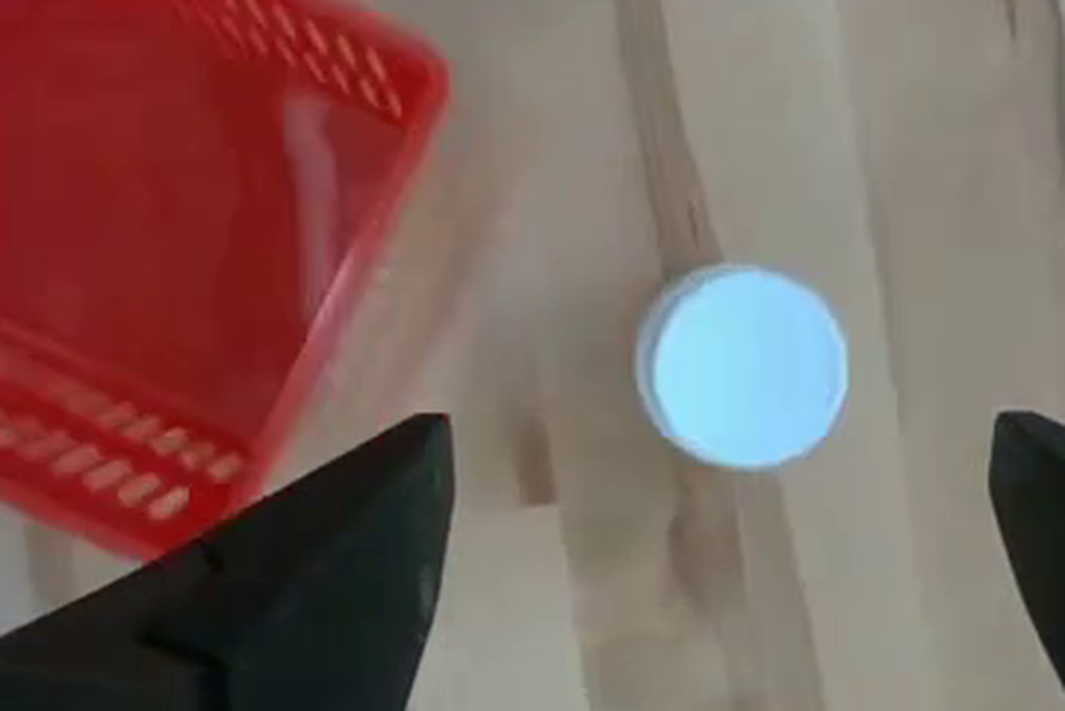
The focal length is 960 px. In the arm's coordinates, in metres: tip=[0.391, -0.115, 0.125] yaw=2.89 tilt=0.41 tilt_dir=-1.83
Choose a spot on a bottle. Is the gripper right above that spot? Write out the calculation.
Bottle: at (744, 367)
Where the gripper would land: (715, 420)
Error right in the image ≈ 0.005 m
Error up in the image ≈ 0.009 m
Image right, in the arm's axes = (cos(yaw), sin(yaw)) = (cos(2.89), sin(2.89)) = (-0.969, 0.249)
Image up, in the arm's axes = (-sin(yaw), cos(yaw)) = (-0.249, -0.969)
Move = error right * image right + error up * image up = 0.005 * (-0.969, 0.249) + 0.009 * (-0.249, -0.969) = (-0.007, -0.007) m
Goal = tip + move = (0.391, -0.115) + (-0.007, -0.007) = (0.384, -0.122) m
Length of the move = sqrt((-0.007)^2 + (-0.007)^2) = 0.010 m
Lined up (within 0.02 m)? 0.010 < 0.02, so yes
